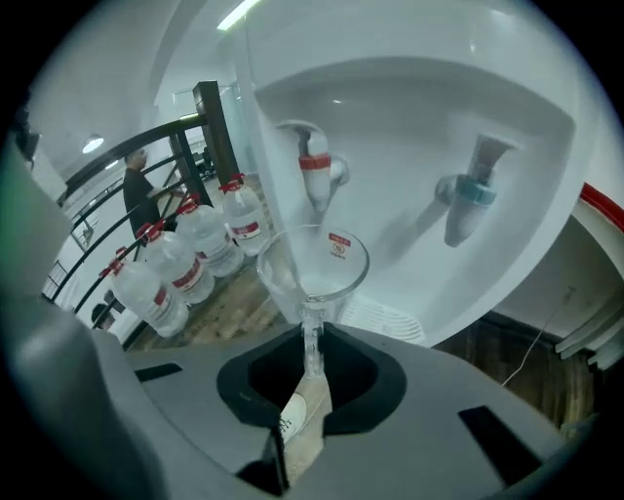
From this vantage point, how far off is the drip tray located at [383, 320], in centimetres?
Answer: Maybe 22.3 centimetres.
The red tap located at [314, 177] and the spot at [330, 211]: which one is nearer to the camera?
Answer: The red tap located at [314, 177] is nearer the lens.
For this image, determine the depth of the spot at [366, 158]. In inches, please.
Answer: Roughly 4.1 inches.
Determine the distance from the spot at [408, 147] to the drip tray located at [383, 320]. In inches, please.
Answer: Approximately 9.7 inches.
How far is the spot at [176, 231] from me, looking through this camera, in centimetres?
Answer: 57.6 centimetres, roughly.
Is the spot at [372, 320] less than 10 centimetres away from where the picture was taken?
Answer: no
